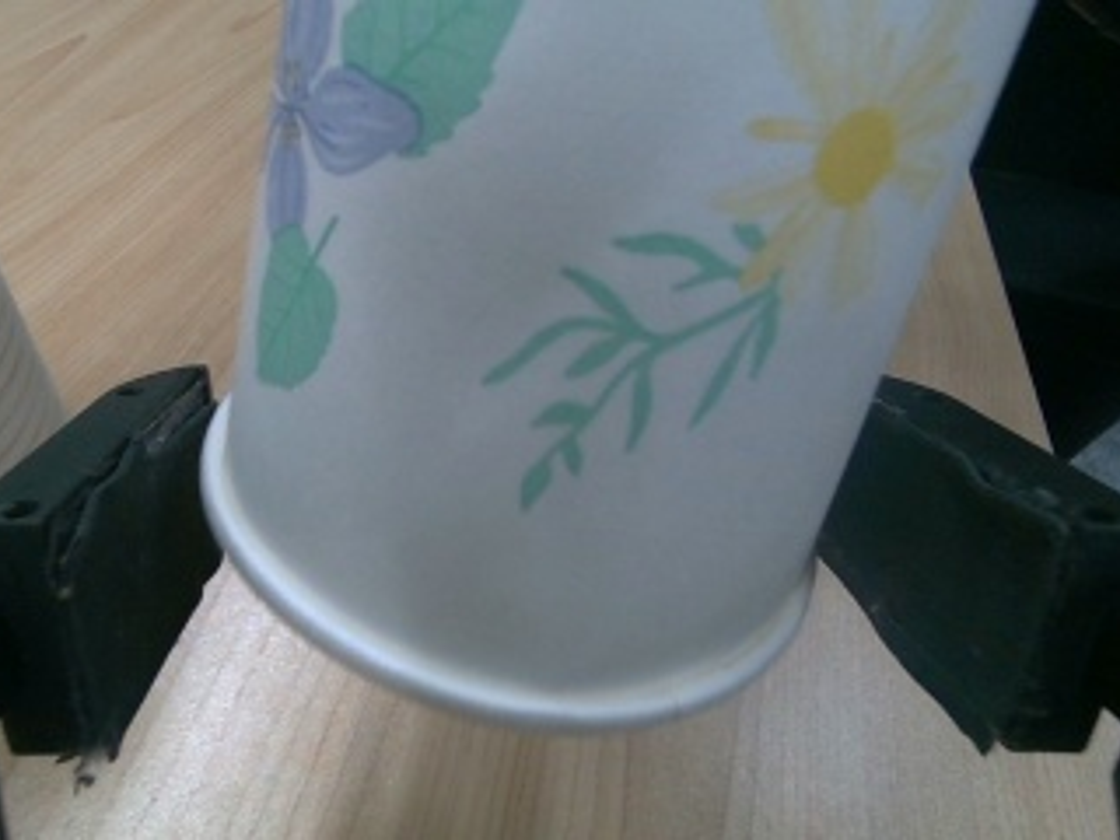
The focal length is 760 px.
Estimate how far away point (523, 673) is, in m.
0.069
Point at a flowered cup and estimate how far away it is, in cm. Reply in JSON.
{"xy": [610, 197], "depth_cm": 5.3}
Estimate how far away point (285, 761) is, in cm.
14.6
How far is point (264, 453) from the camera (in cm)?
7.2
